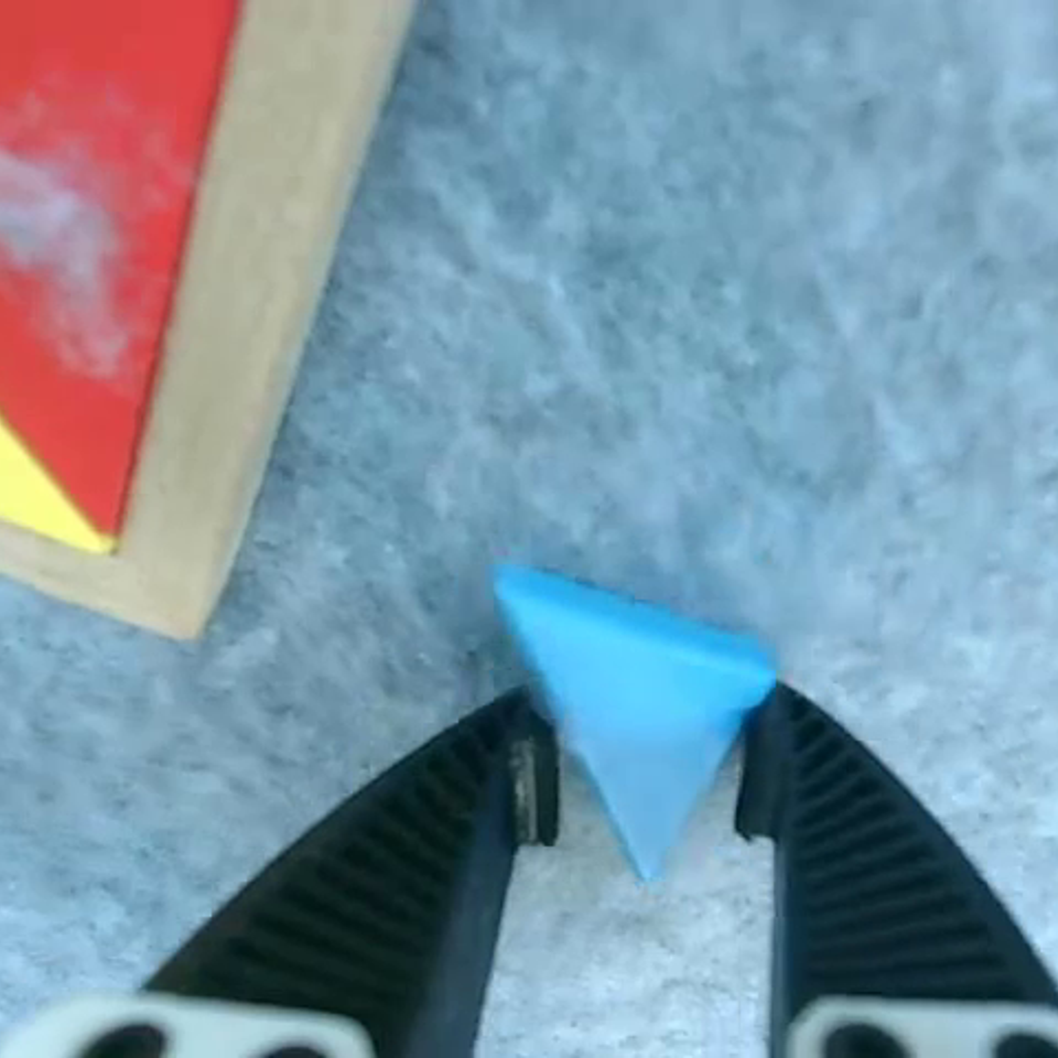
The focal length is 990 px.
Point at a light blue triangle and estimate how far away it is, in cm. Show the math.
Position in the image: (633, 664)
Edge pixels: (557, 732), (734, 633)
Size in pixels = √((734 − 557)² + (732 − 633)²) = 203 px
Real size ≈ 2.3 cm
Depth = focal length × real size / size in pixels = 990 × 2.3 / 203 = 11.2 cm
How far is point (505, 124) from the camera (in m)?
0.08
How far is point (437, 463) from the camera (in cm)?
10.4
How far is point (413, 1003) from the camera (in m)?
0.08
